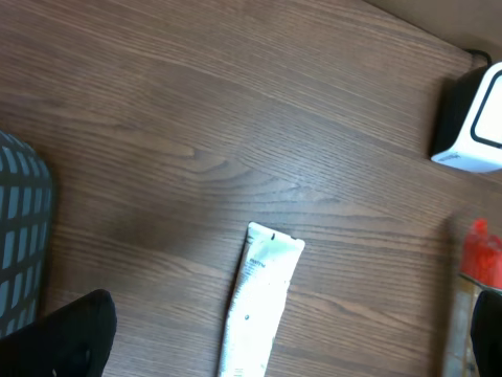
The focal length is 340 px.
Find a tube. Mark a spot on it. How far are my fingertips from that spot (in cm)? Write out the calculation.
Where the fingertips would meet: at (285, 310), depth ≈ 9.5 cm
Tube: at (271, 252), depth ≈ 39.1 cm
Ahead = object depth - fingertip depth = 39.1 - 9.5 = 29.6 cm
Right of the fingertips ≈ -1.9 cm
Down from the fingertips ≈ 3.9 cm
Distance = √(ahead² + right² + down²) = √(29.6² + (-1.9)² + 3.9²) = 29.9 cm
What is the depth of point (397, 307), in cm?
44.7
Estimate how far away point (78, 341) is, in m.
0.078
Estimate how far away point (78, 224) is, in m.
0.360
